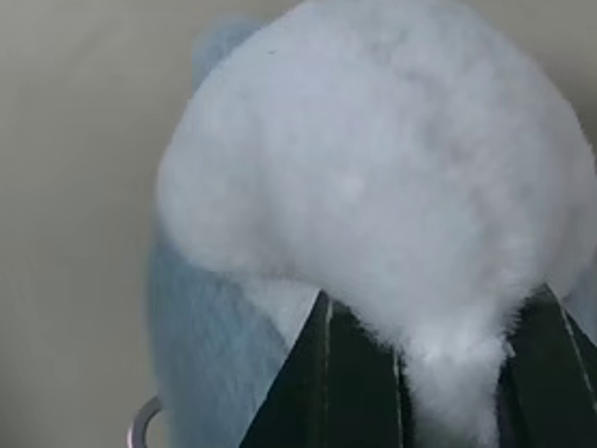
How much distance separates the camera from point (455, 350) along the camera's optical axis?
0.073 meters

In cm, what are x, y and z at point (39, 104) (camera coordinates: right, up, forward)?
(-5.1, 2.4, 16.8)

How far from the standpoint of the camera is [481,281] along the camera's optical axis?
75mm

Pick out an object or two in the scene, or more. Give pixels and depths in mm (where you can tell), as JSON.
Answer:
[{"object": "small metal ring", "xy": [151, 438]}, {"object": "white fluffy pom-pom", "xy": [376, 147], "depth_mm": 78}]

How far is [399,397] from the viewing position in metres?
0.069

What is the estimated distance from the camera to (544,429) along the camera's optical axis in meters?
0.067

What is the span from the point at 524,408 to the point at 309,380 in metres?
0.018

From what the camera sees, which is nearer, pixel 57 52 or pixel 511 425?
pixel 511 425

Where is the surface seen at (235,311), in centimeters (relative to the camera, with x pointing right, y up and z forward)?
(-0.7, -1.0, 9.4)

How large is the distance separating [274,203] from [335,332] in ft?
0.057

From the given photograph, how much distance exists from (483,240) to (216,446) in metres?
0.040

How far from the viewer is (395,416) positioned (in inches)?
2.65

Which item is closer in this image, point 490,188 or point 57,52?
point 490,188

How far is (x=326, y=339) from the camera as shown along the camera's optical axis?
0.245 ft

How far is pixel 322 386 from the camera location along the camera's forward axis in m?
0.070

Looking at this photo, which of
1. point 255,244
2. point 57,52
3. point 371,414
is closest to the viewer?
point 371,414

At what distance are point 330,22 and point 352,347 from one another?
1.43 inches

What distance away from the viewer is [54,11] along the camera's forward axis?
0.175 m
